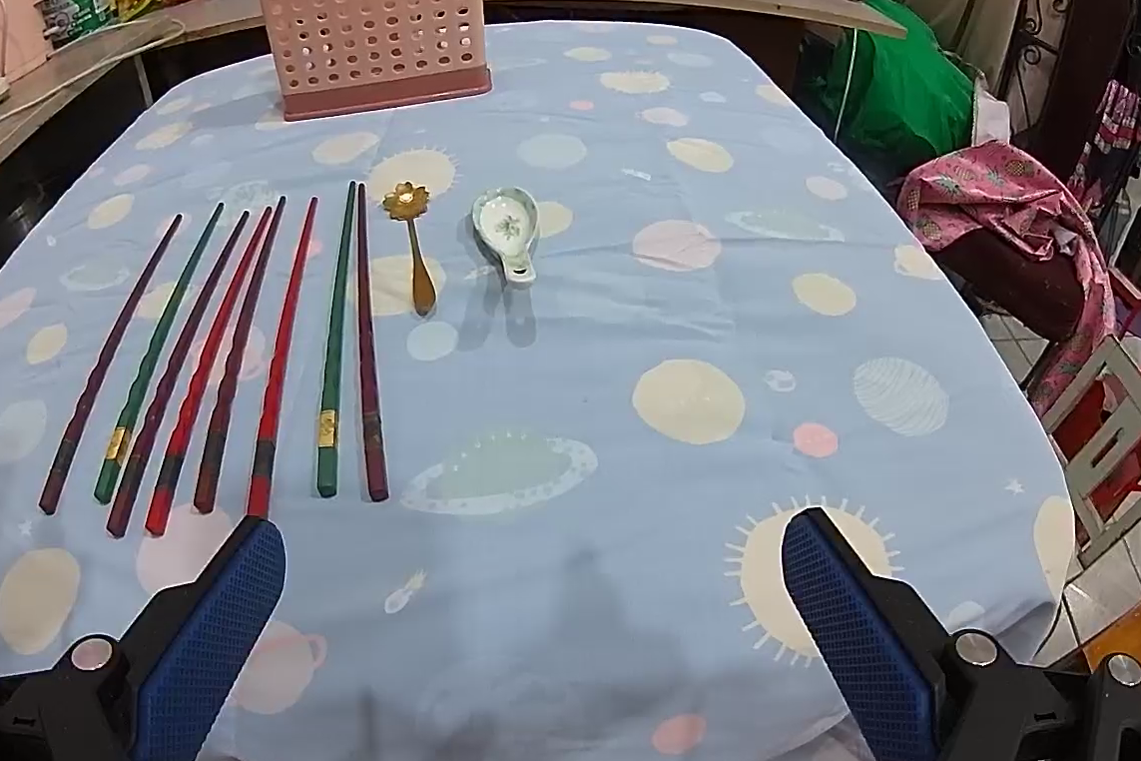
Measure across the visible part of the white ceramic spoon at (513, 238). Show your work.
Physical span ≈ 3.4 cm
Opposite edges: (474, 238), (536, 238)
Span in the image = 536 - 474 = 62 px
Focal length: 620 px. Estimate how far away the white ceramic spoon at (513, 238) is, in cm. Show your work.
Distance from the camera = focal length * physical span / span in the image = 620 * 3.4 / 62 = 34.0 cm
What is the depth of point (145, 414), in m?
0.26
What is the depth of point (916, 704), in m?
0.06
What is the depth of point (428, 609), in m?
0.20
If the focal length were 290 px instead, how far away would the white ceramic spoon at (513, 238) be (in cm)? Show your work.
Distance from the camera = focal length * physical span / span in the image = 290 * 3.4 / 62 = 15.9 cm
